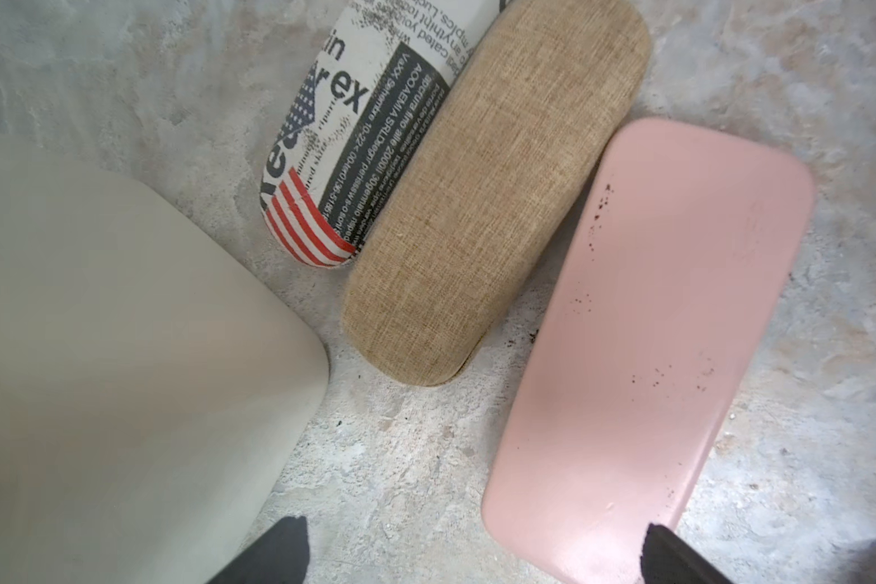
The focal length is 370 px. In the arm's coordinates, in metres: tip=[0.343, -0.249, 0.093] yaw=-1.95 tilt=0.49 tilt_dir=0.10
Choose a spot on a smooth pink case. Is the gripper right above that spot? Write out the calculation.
Smooth pink case: pixel (696, 213)
Going straight down, the gripper lands at: (510, 451)
Gap right in the image: about 0.062 m
Gap up in the image: about 0.081 m
Image right, in the arm's axes = (cos(yaw), sin(yaw)) = (cos(-1.95), sin(-1.95)) = (-0.370, -0.929)
Image up, in the arm's axes = (-sin(yaw), cos(yaw)) = (0.929, -0.370)
Move = gap right * image right + gap up * image up = 0.062 * (-0.370, -0.929) + 0.081 * (0.929, -0.370) = (0.052, -0.088) m
New position = tip + move = (0.343, -0.249) + (0.052, -0.088) = (0.395, -0.337) m
Distance to move = sqrt(0.052^2 + (-0.088)^2) = 0.102 m
Lined up (within 0.02 m)? 0.102 >= 0.02, so no
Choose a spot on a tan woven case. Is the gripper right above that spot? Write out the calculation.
Tan woven case: pixel (528, 118)
Going straight down, the gripper lands at: (510, 451)
Gap right in the image: about 0.009 m
Gap up in the image: about 0.110 m
Image right, in the arm's axes = (cos(yaw), sin(yaw)) = (cos(-1.95), sin(-1.95)) = (-0.370, -0.929)
Image up, in the arm's axes = (-sin(yaw), cos(yaw)) = (0.929, -0.370)
Move = gap right * image right + gap up * image up = 0.009 * (-0.370, -0.929) + 0.110 * (0.929, -0.370) = (0.099, -0.049) m
New position = tip + move = (0.343, -0.249) + (0.099, -0.049) = (0.442, -0.298) m
Distance to move = sqrt(0.099^2 + (-0.049)^2) = 0.110 m
Lined up (within 0.02 m)? 0.110 >= 0.02, so no
